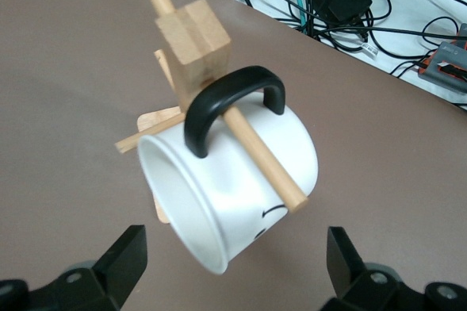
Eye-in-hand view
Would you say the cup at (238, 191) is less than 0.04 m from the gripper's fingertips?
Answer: yes
